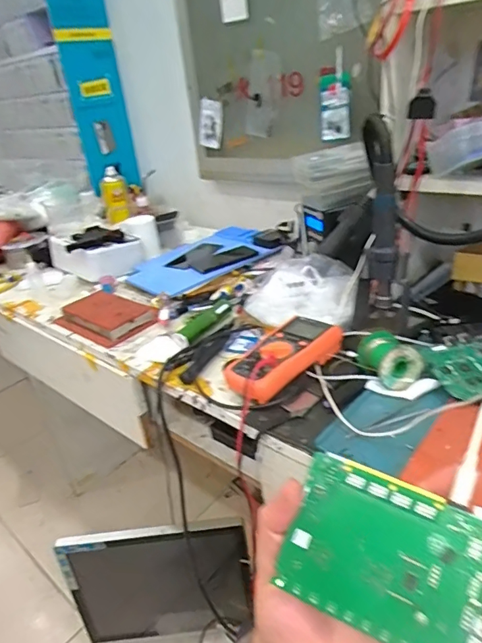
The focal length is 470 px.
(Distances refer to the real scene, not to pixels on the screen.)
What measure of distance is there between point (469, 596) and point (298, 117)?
3.698 ft

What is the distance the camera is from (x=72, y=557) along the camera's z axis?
3.285ft

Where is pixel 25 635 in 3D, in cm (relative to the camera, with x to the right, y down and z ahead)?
(-56.1, 81.6, 121.8)

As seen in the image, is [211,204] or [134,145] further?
[134,145]

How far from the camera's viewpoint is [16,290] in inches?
48.36

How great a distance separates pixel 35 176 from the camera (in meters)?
1.40

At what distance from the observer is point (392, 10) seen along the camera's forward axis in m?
0.61

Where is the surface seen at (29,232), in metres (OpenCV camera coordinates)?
(-0.631, -0.265, 1.400)

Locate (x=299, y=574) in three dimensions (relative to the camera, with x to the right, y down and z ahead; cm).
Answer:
(3.4, 14.6, 27.1)

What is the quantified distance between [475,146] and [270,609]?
25.06 inches

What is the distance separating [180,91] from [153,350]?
1.37m

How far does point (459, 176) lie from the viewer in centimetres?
69.7

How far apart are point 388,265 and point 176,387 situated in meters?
0.37

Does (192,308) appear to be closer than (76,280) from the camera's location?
Yes

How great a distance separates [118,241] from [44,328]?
0.29 m

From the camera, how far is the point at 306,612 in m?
0.27

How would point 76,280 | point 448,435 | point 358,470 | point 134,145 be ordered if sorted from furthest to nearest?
1. point 134,145
2. point 76,280
3. point 448,435
4. point 358,470

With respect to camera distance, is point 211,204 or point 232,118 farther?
point 211,204

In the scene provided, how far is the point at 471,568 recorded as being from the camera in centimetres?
25.1

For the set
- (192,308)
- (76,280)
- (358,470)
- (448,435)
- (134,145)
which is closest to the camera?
(358,470)

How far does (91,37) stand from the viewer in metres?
1.43

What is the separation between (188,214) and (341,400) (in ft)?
3.21

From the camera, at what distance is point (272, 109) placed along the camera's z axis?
1.17 metres
